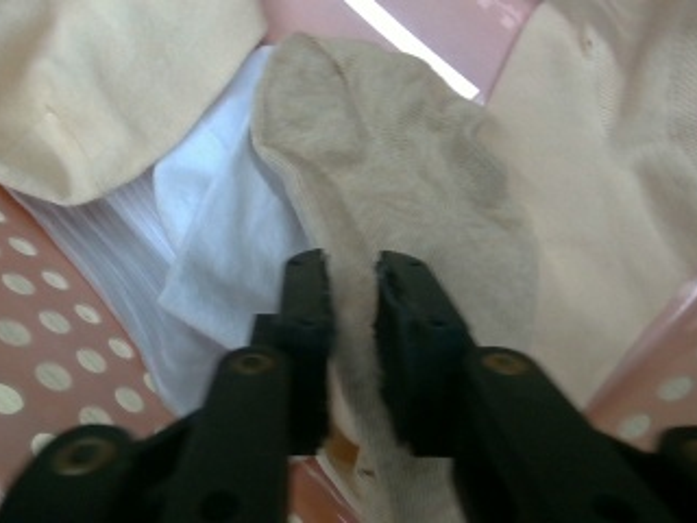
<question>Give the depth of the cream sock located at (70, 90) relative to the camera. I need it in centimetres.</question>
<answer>Around 13.6 cm.</answer>
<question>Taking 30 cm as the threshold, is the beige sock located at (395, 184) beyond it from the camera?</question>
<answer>No</answer>
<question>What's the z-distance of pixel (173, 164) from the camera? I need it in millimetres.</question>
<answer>Close to 139 mm.</answer>
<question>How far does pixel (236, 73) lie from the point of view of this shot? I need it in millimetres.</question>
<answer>144 mm from the camera.</answer>
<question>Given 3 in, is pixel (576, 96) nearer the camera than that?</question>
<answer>No</answer>
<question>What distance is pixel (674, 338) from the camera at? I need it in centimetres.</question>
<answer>Close to 14.8 cm.</answer>
